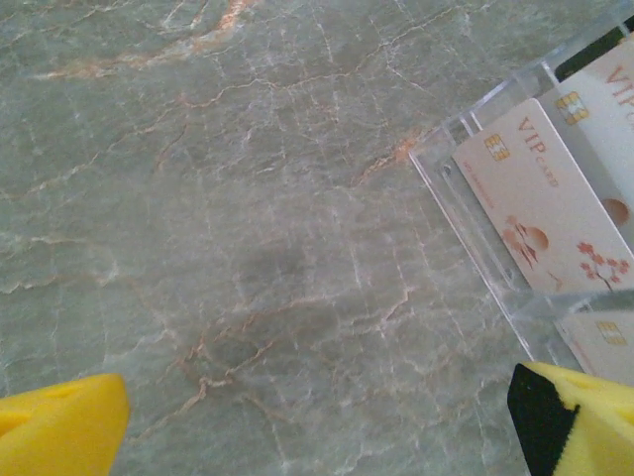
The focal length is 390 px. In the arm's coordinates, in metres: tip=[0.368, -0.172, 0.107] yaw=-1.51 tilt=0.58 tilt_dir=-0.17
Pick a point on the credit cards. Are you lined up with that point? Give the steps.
Credit cards: at (541, 193)
Where the gripper would land: (289, 334)
Error right in the image ≈ 0.106 m
Error up in the image ≈ 0.061 m
Image right, in the arm's axes = (cos(yaw), sin(yaw)) = (cos(-1.51), sin(-1.51)) = (0.061, -0.998)
Image up, in the arm's axes = (-sin(yaw), cos(yaw)) = (0.998, 0.061)
Move = error right * image right + error up * image up = 0.106 * (0.061, -0.998) + 0.061 * (0.998, 0.061) = (0.067, -0.102) m
New position = tip + move = (0.368, -0.172) + (0.067, -0.102) = (0.435, -0.274) m
Length of the move = sqrt(0.067^2 + (-0.102)^2) = 0.122 m
Lined up (within 0.02 m)? 0.122 >= 0.02, so no
